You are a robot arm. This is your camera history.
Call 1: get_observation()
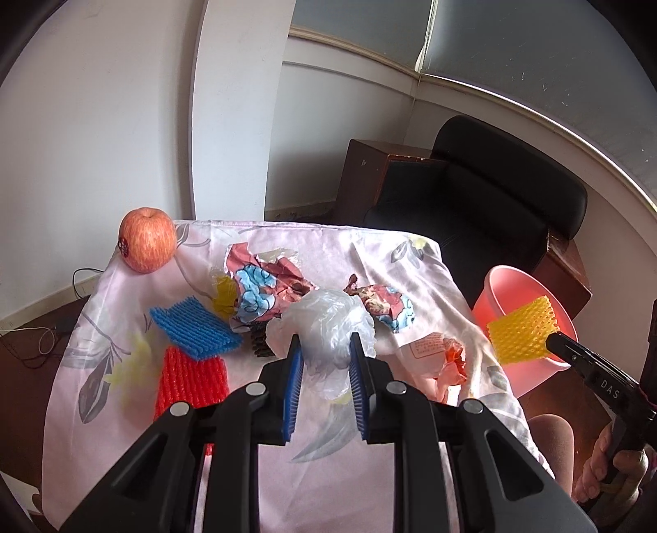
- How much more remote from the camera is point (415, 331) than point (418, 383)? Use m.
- 0.060 m
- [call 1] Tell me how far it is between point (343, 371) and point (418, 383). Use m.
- 0.145 m
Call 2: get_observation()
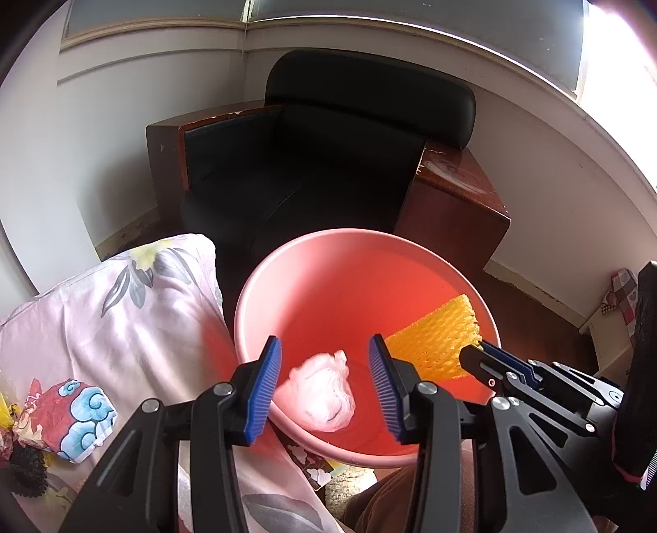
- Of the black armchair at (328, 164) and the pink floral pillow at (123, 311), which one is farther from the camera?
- The black armchair
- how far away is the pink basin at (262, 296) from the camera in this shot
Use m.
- 0.205 m
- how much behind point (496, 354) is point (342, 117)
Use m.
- 0.614 m
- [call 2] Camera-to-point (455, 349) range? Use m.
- 0.157 m
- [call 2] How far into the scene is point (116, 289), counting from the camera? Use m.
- 0.193 m
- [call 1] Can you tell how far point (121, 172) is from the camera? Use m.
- 0.576 m
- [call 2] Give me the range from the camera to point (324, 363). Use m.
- 0.173 m
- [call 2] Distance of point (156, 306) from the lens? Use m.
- 0.196 m
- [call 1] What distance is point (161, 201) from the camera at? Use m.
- 0.746 m
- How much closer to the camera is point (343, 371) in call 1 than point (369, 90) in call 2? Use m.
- 0.573 m
